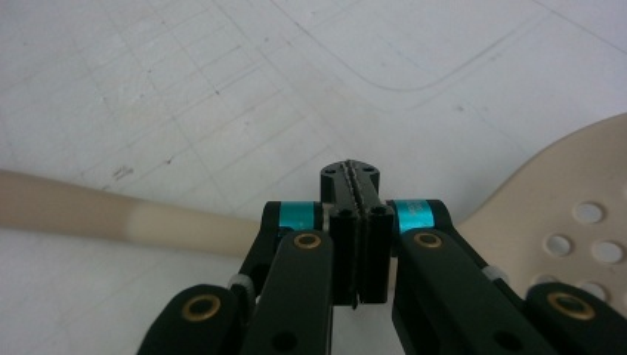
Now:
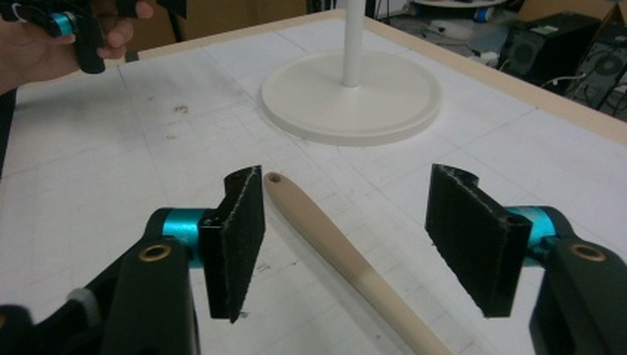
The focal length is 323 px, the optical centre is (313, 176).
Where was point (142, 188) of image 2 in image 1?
out of view
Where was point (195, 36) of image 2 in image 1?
out of view
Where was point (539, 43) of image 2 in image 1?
out of view
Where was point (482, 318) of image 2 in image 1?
hidden
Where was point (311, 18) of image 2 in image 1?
out of view
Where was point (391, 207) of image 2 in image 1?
[324, 59]
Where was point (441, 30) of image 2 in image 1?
out of view
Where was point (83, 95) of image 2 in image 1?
out of view
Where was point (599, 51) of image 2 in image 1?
out of view
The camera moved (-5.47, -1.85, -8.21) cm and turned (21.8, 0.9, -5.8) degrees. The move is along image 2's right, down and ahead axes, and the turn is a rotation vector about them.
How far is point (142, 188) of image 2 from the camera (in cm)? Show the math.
Same point in image 1: out of view, so can't triangulate
Depth ≈ 27.3 cm
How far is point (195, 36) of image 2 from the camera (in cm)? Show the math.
Same point in image 1: out of view, so can't triangulate
Depth ≈ 177.6 cm
